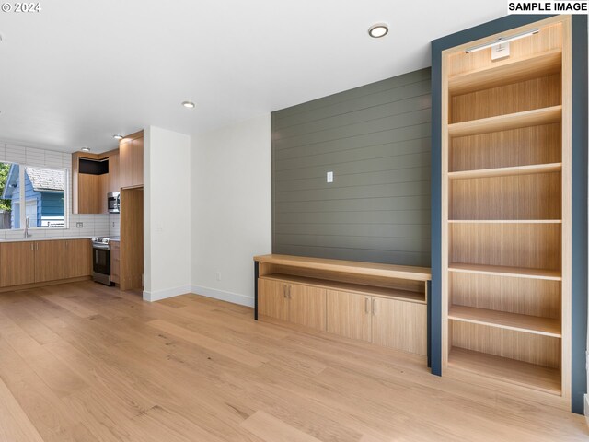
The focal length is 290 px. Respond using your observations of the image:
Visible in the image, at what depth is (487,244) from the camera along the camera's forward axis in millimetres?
2492

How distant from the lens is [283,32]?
88.7 inches

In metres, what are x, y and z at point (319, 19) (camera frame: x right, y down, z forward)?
(0.18, -1.45, 2.11)

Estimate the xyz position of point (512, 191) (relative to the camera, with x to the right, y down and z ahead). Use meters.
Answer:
(1.78, -0.24, 2.39)

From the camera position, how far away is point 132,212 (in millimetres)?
5160

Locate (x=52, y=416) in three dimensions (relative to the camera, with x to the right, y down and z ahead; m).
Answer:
(-1.54, 1.25, 1.86)

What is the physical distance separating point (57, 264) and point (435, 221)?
21.4ft

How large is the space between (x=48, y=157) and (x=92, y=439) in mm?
6213

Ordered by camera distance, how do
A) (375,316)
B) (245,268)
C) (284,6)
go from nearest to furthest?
1. (284,6)
2. (375,316)
3. (245,268)

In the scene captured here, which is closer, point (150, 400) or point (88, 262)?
point (150, 400)

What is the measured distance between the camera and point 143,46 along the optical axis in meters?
2.41

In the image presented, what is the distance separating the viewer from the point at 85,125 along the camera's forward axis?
4367 mm

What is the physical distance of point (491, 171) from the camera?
2.23m

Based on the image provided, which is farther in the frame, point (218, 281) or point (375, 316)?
point (218, 281)

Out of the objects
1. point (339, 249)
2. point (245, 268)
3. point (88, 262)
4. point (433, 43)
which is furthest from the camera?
point (88, 262)

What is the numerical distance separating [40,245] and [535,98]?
24.1ft

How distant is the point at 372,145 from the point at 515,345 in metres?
2.21

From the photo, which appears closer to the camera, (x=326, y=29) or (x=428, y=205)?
(x=326, y=29)

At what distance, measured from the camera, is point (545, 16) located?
6.48 ft

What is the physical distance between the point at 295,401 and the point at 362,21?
2.75 meters

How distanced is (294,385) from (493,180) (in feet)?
7.61

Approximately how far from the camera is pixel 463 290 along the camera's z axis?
2.60 m

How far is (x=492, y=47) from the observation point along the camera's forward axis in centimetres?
222
